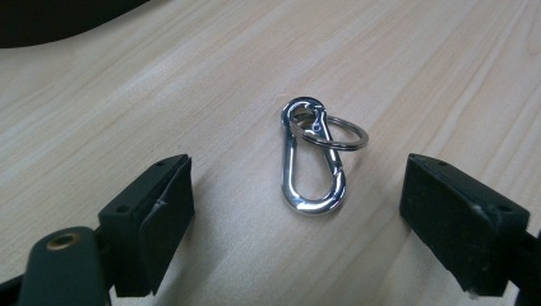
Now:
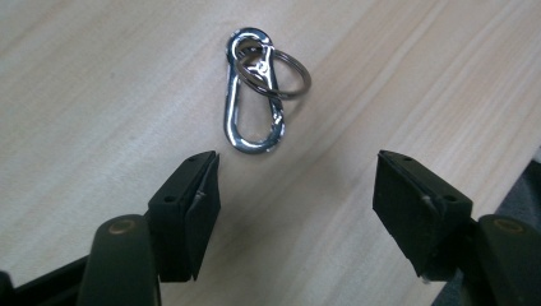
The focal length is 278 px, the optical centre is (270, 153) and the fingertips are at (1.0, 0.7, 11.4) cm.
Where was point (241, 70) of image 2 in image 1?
[296, 129]
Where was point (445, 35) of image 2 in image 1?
[502, 90]
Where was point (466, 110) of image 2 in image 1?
out of view
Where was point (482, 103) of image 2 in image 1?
out of view
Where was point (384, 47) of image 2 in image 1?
[438, 106]
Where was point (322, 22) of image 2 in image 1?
[369, 90]
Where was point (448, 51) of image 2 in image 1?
[511, 105]
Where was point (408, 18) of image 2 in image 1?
[456, 80]
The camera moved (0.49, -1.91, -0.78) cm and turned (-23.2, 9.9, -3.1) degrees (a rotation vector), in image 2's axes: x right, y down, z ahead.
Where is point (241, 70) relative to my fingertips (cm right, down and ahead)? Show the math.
Same point in image 1: (296, 129)
Lens distortion: small
With the camera's turn undone = (296, 129) rotated by (23.2, -9.9, 3.1) degrees = (252, 5)
Disparity in y = 5 − 70 = -65 px
Pixels from centre = 5 − 153 = -148 px
Depth = (focal length × move down − pixels from centre × move ahead) ÷ disparity = (278 × (-1.91) − (-148) × (-0.78)) ÷ (-65) = (-530.98 − 115.44) ÷ (-65) = -646.42 ÷ (-65) = 9.9 cm
Right of the camera = (x − centre x) × depth ÷ focal length = (241 − 270) × 9.9 ÷ 278 = -1.0 cm
Down from the camera = (y − centre y) × depth ÷ focal length = (70 − 153) × 9.9 ÷ 278 = -3.0 cm
Offset = (right, down, depth) − fingertips = (-1.0, -3.0, 9.9) − (1.0, 0.7, 11.4) = (-2.0, -3.7, -1.5) cm
Between the fingers? no
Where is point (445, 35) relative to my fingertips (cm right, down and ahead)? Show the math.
Same point in image 1: (502, 90)
Lens distortion: small
With the camera's turn undone = (502, 90) rotated by (23.2, -9.9, 3.1) degrees = (467, -17)
Disparity in y = -17 − 35 = -52 px
Pixels from centre = -17 − 153 = -170 px
Depth = (focal length × move down − pixels from centre × move ahead) ÷ disparity = (278 × (-1.91) − (-170) × (-0.78)) ÷ (-52) = (-530.98 − 132.6) ÷ (-52) = -663.58 ÷ (-52) = 12.8 cm
Right of the camera ≈ 8.2 cm
Down from the camera ≈ -5.5 cm
Offset = (right, down, depth) − fingertips = (8.2, -5.5, 12.8) − (1.0, 0.7, 11.4) = (7.2, -6.2, 1.4) cm
Between the fingers? no
